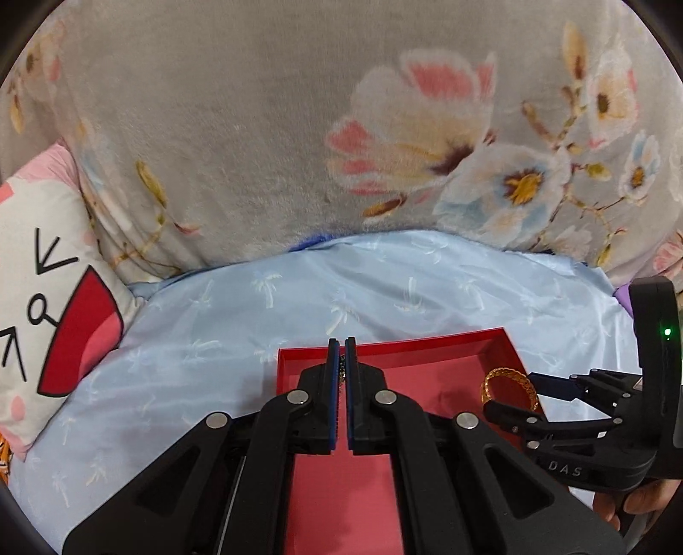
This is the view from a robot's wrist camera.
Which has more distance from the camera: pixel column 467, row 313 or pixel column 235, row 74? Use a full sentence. Comparing how far pixel column 235, row 74 and pixel column 467, row 313 are from the camera, the farther is pixel column 467, row 313.
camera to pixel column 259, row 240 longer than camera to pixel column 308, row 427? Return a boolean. True
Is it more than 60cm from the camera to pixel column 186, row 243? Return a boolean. False
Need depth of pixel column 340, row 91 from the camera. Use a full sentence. The image puts pixel column 340, row 91 at a depth of 19.6cm.
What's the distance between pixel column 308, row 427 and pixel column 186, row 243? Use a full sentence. Pixel column 308, row 427 and pixel column 186, row 243 sit about 33.6cm from each other.
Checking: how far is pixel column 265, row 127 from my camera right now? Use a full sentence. Seen from the camera, pixel column 265, row 127 lies at a depth of 22.1cm.
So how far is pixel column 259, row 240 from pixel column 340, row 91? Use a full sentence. The distance separating pixel column 259, row 240 and pixel column 340, row 91 is roughly 21.6cm.
